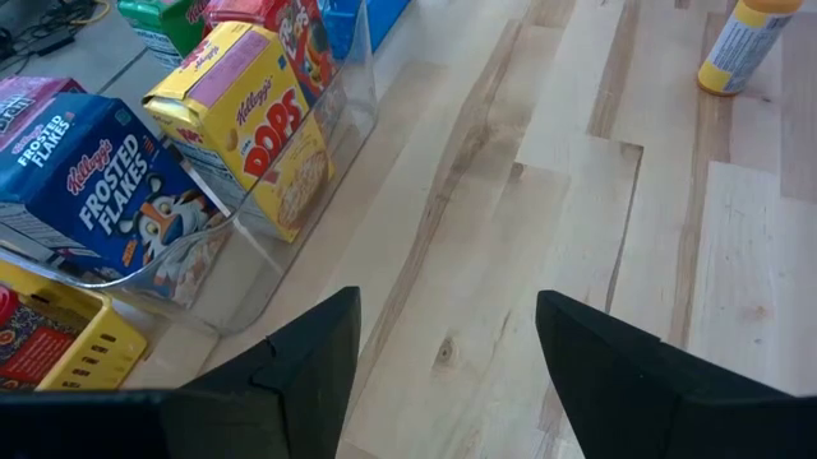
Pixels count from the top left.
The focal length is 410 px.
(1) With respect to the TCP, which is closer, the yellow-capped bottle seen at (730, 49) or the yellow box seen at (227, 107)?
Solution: yellow box
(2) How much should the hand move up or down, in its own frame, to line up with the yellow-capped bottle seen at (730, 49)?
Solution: up by 81mm
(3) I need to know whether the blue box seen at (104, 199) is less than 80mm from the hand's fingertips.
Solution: no
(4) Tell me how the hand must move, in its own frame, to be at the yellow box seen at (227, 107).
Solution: left by 105mm / up by 44mm / forward by 122mm
